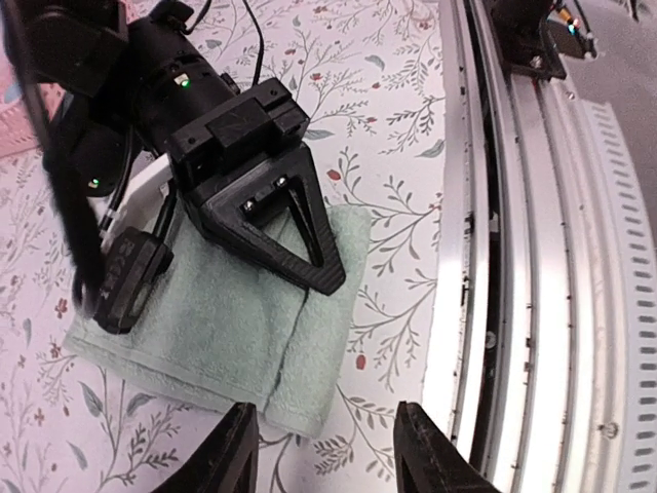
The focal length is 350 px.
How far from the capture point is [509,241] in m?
0.209

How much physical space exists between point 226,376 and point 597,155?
31.7 centimetres

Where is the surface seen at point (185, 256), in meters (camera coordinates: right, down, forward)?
(-0.089, 0.009, 0.210)

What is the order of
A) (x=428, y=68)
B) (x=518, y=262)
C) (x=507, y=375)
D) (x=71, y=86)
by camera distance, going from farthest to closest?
(x=428, y=68) → (x=518, y=262) → (x=507, y=375) → (x=71, y=86)

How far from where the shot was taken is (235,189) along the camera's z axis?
0.163 m

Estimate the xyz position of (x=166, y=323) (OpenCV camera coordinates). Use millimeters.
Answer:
(-96, 50, 194)

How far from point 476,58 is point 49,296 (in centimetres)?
45.0

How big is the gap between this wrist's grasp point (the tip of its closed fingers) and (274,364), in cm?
8.7

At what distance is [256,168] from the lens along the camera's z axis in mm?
168

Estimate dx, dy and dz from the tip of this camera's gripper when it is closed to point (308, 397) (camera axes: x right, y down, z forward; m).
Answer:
(-0.009, 0.027, 0.071)

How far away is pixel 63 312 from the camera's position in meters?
0.224

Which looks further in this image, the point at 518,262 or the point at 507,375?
the point at 518,262

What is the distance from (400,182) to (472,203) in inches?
2.05

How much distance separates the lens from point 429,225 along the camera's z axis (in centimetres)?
21.8

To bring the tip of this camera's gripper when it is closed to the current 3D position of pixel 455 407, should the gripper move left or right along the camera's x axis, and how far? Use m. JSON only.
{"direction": "right", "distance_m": 0.074}

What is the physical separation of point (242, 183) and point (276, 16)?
31.7 centimetres

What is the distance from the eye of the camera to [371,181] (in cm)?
23.7

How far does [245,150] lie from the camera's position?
157 mm

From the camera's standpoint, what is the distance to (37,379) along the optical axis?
200mm

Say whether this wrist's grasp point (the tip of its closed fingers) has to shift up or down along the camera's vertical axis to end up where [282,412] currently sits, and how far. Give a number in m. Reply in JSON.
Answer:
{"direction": "down", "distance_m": 0.035}

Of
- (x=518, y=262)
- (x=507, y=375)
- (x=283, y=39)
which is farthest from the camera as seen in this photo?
(x=283, y=39)

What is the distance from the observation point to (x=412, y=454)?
0.248ft

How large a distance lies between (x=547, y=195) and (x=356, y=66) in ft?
0.662

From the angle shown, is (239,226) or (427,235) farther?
(427,235)

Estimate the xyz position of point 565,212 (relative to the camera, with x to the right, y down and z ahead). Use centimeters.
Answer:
(16.9, -2.1, 20.7)

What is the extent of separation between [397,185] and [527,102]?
0.154 metres
